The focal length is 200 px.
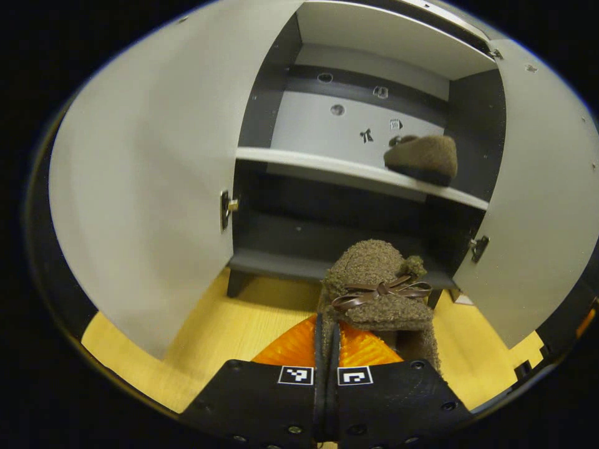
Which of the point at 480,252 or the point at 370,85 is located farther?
the point at 370,85

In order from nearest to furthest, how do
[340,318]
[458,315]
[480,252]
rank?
[340,318]
[480,252]
[458,315]

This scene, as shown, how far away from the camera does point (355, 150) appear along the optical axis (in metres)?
0.530

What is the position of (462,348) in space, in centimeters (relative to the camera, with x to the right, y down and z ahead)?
(31.6, 29.1, 22.2)

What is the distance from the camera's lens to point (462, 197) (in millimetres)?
226

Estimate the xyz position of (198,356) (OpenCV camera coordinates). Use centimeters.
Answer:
(-16.7, 22.6, 21.5)

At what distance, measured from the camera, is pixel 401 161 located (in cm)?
26.3

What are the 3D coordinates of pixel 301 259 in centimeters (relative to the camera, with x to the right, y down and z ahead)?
(0.3, 6.9, 33.9)

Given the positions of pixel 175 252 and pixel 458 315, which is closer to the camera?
pixel 175 252

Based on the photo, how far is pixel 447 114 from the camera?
40.8cm

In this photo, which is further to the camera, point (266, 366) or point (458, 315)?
point (458, 315)

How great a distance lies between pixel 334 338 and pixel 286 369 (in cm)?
4.4

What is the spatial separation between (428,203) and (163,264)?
573 mm

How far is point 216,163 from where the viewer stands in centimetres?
21.7

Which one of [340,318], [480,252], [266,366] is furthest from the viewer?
[480,252]

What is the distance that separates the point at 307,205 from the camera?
531mm

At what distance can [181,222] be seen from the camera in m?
0.174

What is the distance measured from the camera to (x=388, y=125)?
477mm

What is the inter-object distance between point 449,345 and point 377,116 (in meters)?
0.679

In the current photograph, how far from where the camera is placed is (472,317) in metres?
0.301

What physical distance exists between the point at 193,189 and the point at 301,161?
135 millimetres

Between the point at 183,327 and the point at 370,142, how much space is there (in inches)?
26.57

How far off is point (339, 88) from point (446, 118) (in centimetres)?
35.5
